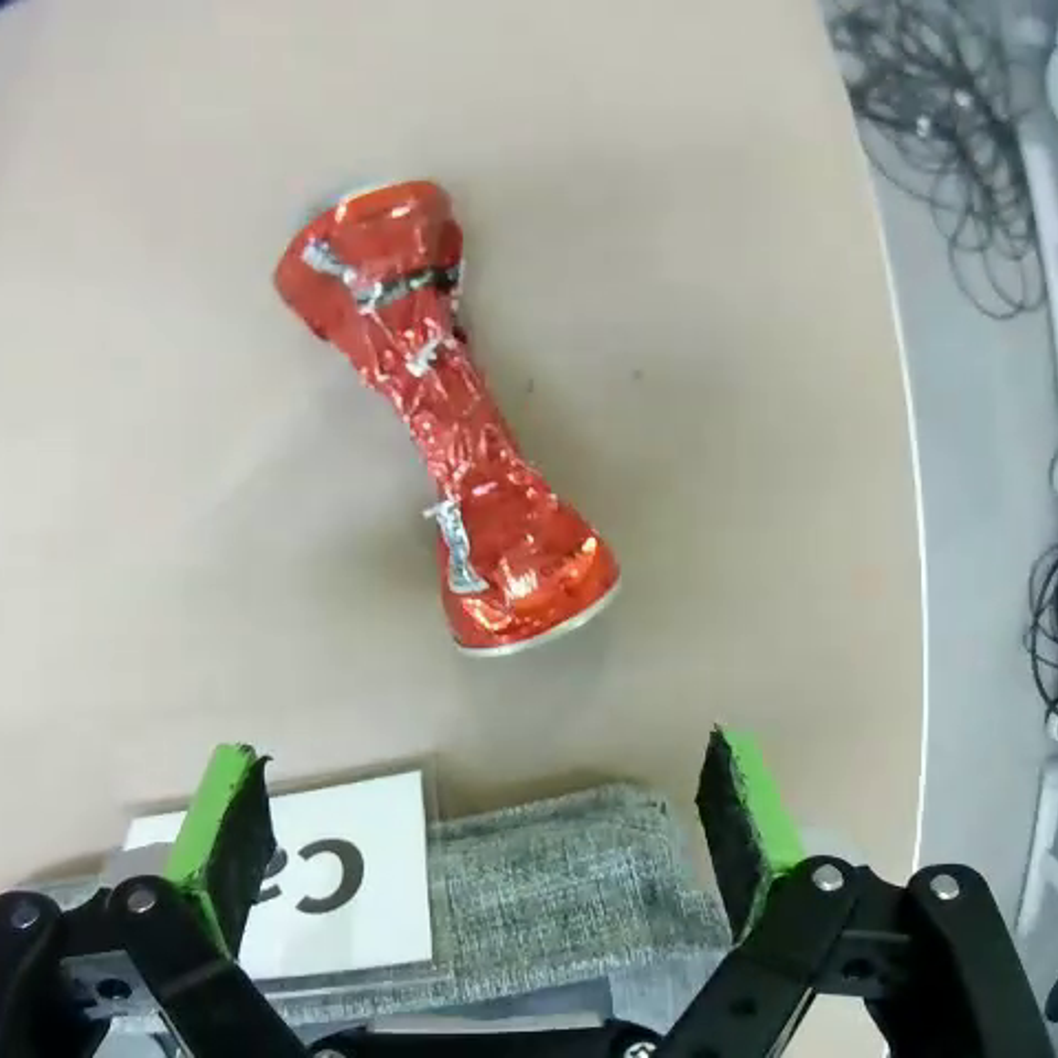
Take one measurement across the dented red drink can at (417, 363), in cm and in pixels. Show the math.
Actual size ≈ 12.2 cm
Edge pixels: (342, 199), (545, 640)
Size in pixels = sqrt((545 - 342)^2 + (640 - 199)^2) = 485 px
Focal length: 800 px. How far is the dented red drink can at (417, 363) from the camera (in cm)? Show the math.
Depth = focal length * actual size / size in pixels = 800 * 12.2 / 485 = 20.1 cm
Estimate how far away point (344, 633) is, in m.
0.257
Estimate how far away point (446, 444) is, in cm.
19.8
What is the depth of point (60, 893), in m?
0.269
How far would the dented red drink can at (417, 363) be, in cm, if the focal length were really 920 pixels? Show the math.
Depth = focal length * actual size / size in pixels = 920 * 12.2 / 485 = 23.1 cm
